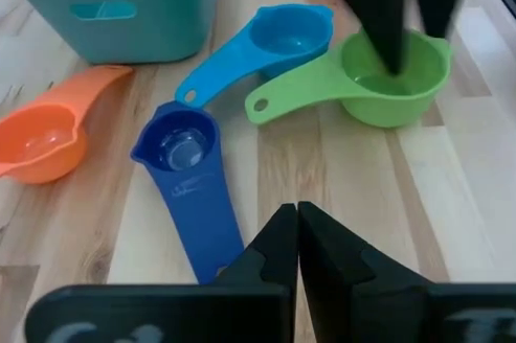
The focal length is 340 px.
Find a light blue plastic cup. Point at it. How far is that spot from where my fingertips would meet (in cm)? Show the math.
Where the fingertips would meet: at (295, 217), depth ≈ 11.0 cm
Light blue plastic cup: at (285, 38), depth ≈ 28.0 cm
Ahead = object depth − fingertip depth = 28.0 − 11.0 = 17.0 cm
Right of the fingertips ≈ 0.8 cm
Down from the fingertips ≈ -11.9 cm
Total distance = √(ahead² + right² + down²) = √(17.0² + 0.8² + (-11.9)²) = 20.8 cm
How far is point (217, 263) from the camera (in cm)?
18.5
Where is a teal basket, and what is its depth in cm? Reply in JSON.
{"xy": [129, 13], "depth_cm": 25.3}
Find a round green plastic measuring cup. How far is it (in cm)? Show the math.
Pixel: (387, 100)
Opposite edges: (272, 79), (446, 79)
Apparent size = 446 − 272 = 174 px
Physical size ≈ 11.1 cm
Depth = focal length × physical size ÷ apparent size = 340 × 11.1 ÷ 174 = 21.7 cm
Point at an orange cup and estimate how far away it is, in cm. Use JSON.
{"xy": [34, 144], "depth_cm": 23.9}
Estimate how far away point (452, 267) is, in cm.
18.4
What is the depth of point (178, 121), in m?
0.235
